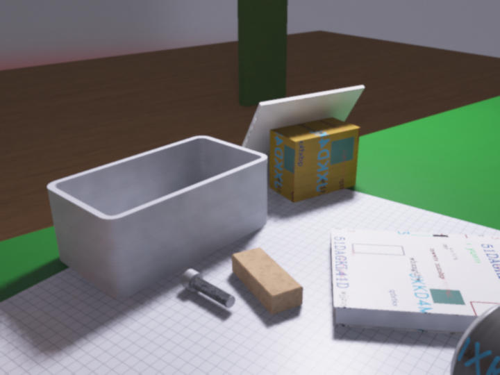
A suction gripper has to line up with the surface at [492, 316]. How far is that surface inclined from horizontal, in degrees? 20 degrees.
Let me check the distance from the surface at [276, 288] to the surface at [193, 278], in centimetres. 7 cm.
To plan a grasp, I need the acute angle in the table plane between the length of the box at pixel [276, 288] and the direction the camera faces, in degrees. 27 degrees.
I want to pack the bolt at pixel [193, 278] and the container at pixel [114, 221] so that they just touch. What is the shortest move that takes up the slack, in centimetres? 2 cm.
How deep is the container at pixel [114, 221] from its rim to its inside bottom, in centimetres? 6 cm.
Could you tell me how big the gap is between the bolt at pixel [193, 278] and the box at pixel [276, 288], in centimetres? 2 cm.
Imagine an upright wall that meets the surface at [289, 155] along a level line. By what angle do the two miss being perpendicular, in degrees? 90 degrees.
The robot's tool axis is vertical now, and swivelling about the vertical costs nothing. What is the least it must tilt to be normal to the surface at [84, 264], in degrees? 90 degrees.
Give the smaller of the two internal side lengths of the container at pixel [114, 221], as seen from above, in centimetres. 9 cm.
